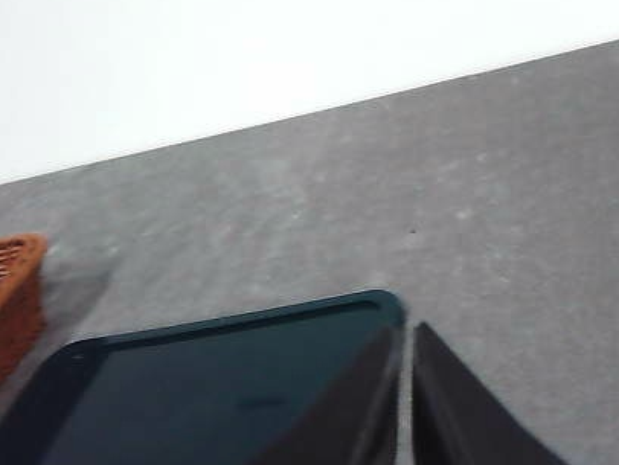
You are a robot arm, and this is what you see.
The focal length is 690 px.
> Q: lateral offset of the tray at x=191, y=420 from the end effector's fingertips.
left 0.124 m
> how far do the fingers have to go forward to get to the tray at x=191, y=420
around 0.224 m
